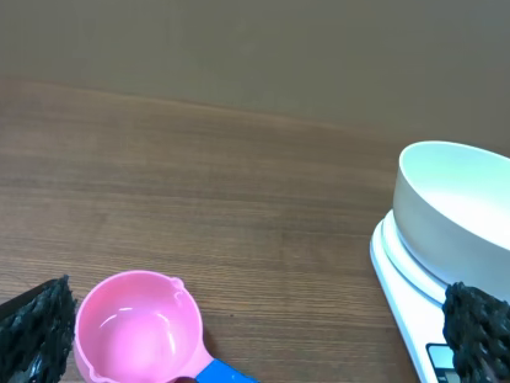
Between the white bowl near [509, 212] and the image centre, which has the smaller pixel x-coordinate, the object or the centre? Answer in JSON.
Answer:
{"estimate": "the centre"}
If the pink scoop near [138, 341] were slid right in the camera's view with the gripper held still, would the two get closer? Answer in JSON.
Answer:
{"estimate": "yes"}
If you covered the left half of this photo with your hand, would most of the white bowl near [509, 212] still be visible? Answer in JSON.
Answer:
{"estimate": "yes"}
